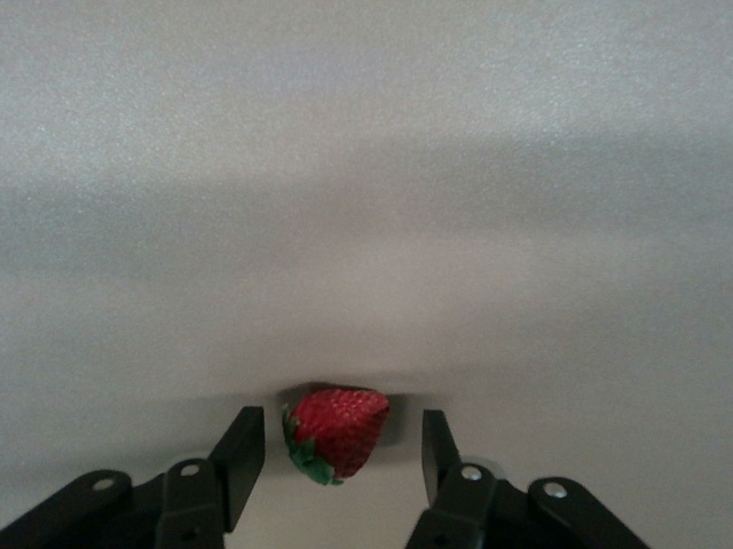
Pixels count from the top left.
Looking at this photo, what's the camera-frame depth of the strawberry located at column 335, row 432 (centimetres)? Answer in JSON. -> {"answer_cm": 14.0}
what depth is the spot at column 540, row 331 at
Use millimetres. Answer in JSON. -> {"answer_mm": 157}
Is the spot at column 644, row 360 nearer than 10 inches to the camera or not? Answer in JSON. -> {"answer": true}
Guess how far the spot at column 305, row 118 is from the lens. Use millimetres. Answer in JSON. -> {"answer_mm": 136}
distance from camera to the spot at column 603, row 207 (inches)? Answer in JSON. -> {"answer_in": 5.8}
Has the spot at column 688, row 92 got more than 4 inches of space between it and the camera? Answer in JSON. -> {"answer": true}
